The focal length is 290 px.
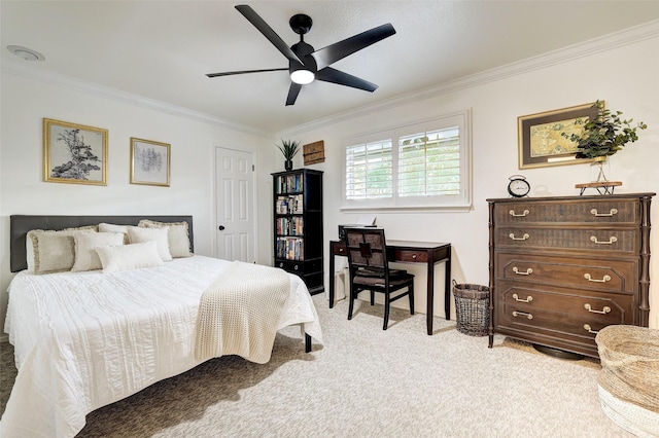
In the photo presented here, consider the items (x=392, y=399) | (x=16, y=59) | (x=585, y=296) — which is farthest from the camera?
(x=16, y=59)

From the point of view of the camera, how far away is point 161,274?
2.40 metres

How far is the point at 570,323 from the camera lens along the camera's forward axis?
208 centimetres

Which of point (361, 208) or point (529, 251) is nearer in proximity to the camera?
point (529, 251)

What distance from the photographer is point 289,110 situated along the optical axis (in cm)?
382

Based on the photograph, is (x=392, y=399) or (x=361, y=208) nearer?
(x=392, y=399)

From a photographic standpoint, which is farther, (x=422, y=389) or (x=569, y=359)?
(x=569, y=359)

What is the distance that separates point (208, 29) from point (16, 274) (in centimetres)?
277

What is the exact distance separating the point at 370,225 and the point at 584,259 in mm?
2030

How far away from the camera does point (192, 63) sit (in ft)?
8.63

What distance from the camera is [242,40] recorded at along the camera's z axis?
2.28 metres

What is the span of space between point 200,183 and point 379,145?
2.45m

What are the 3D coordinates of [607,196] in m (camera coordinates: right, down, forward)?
(1.85, -0.15, 1.94)

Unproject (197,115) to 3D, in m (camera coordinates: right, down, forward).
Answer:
(-1.76, -1.37, 3.86)

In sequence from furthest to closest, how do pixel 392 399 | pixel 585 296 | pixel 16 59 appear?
1. pixel 16 59
2. pixel 585 296
3. pixel 392 399

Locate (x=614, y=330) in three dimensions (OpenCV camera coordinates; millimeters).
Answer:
(1785, 700, 1823)

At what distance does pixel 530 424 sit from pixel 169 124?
4376 millimetres

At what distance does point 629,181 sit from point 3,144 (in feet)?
17.1

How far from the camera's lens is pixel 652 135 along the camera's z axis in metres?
2.16

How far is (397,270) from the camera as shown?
314cm

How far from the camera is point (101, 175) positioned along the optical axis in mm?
3137

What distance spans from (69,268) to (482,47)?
159 inches

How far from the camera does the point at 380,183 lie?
3629 mm
